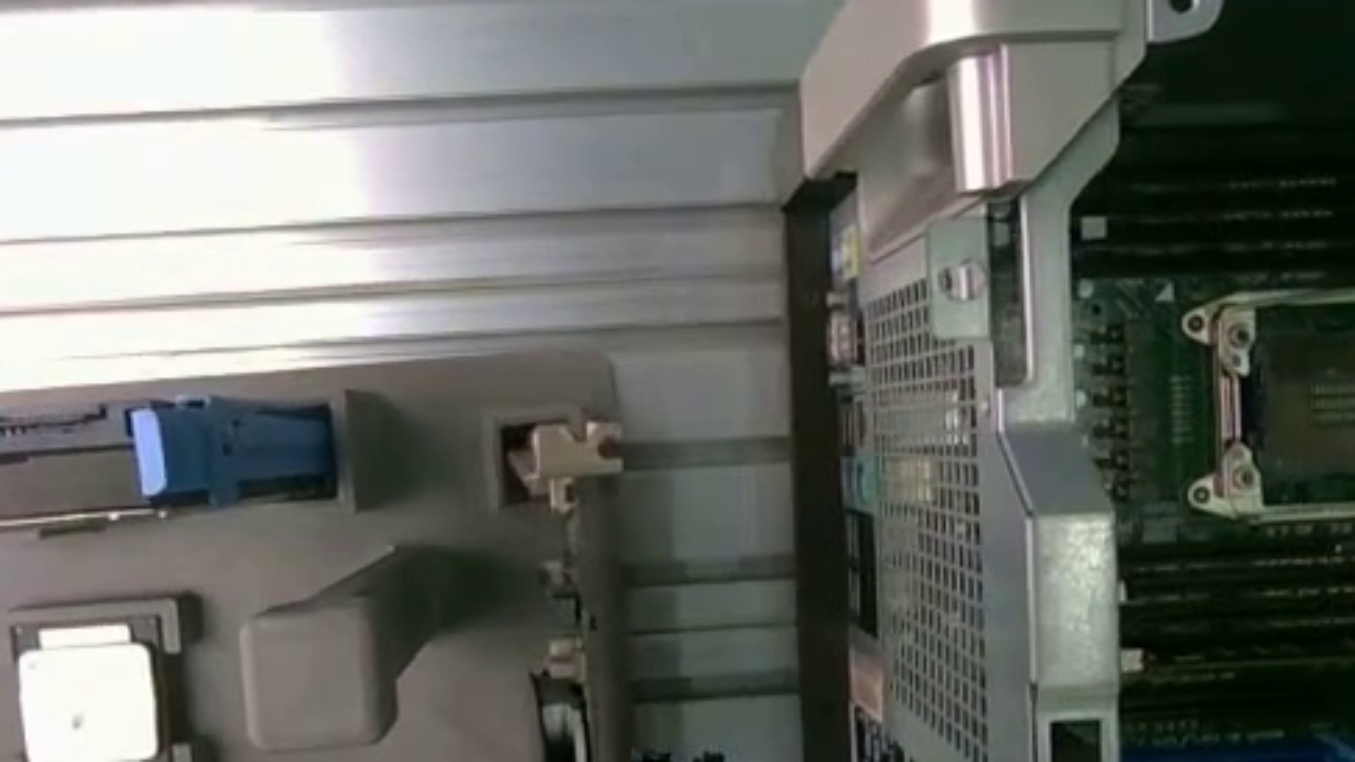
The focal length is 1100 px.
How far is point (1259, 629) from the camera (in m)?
0.357
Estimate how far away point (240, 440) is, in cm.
24.7
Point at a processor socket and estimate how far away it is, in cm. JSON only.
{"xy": [1350, 401], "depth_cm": 35.5}
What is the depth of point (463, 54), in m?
0.364
